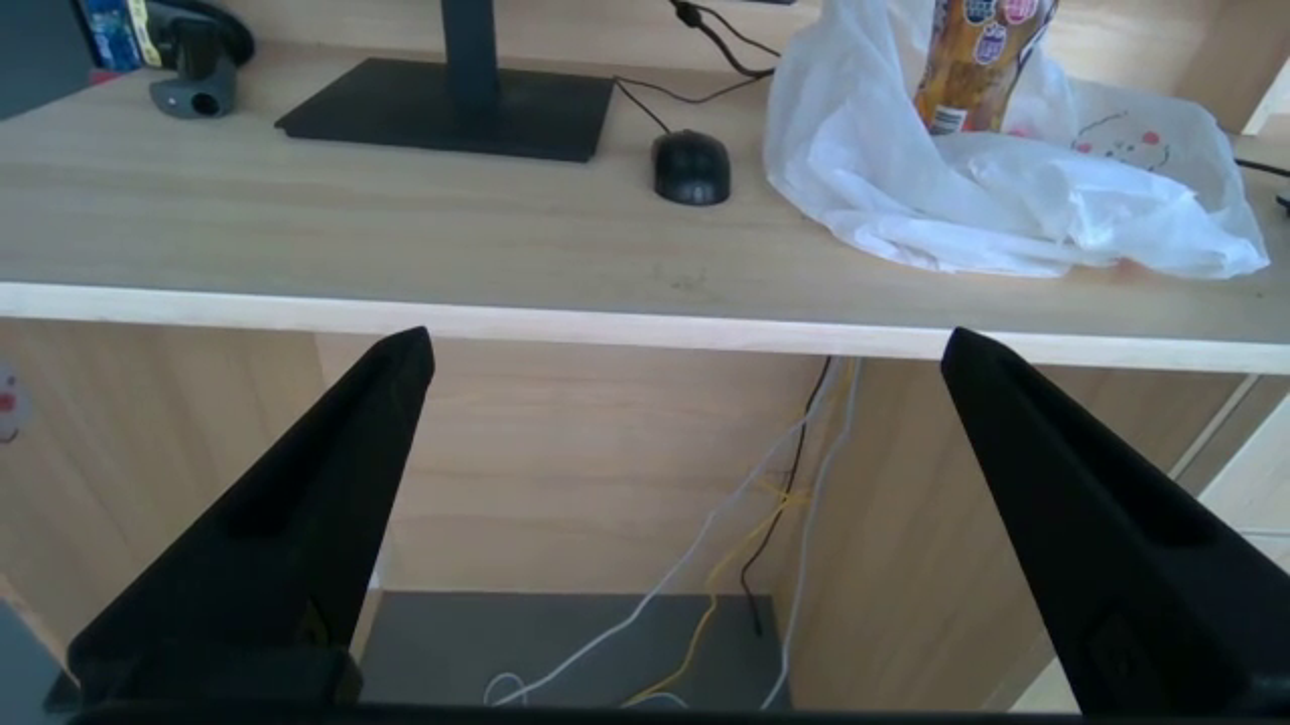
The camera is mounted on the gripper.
the black mouse at pixel (692, 158), width
[A] 30 mm [B] 81 mm [C] 18 mm [D] 49 mm
[D] 49 mm
Out of the black mouse at pixel (692, 158) and the bag at pixel (1103, 184), which is closer in?
[A] the black mouse [B] the bag
[B] the bag
